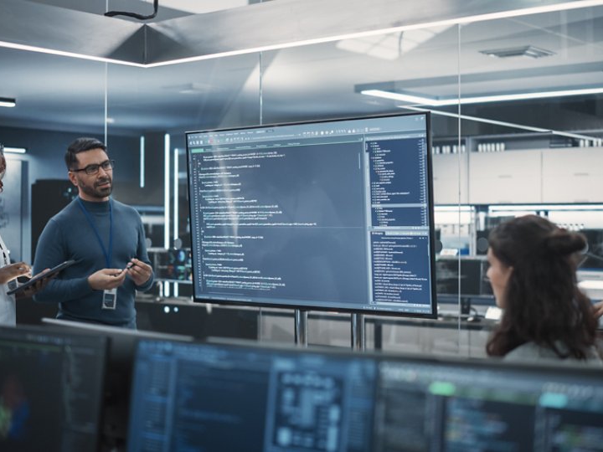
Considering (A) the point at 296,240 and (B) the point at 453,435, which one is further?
(A) the point at 296,240

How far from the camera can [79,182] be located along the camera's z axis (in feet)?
11.5

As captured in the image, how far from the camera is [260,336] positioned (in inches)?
185

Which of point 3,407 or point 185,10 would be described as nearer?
point 3,407

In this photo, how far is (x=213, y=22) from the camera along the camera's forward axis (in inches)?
164

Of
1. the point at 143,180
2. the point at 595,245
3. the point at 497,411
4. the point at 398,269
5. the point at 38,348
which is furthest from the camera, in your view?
the point at 143,180

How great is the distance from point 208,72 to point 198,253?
5.94ft

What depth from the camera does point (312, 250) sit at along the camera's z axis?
9.78ft

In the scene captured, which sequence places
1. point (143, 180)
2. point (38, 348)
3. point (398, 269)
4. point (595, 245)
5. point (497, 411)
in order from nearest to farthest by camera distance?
point (497, 411) < point (38, 348) < point (398, 269) < point (595, 245) < point (143, 180)

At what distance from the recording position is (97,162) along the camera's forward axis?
345 cm

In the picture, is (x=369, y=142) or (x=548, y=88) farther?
(x=548, y=88)

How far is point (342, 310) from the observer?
295 centimetres

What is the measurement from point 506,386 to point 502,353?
812mm

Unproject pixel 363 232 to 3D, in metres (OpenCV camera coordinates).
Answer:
(0.21, 0.02, 2.85)

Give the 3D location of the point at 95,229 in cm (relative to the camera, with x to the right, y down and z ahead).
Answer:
(-86, 2, 342)

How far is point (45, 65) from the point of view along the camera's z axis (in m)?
4.47

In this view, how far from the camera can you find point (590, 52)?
3.82 meters

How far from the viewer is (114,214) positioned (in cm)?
349

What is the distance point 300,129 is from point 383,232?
0.50 meters

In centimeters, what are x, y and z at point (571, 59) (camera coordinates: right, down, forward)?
(125, -77, 386)

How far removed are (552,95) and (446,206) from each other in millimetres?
733

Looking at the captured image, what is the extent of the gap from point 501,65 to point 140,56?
1.91 m

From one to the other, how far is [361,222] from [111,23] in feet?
7.02
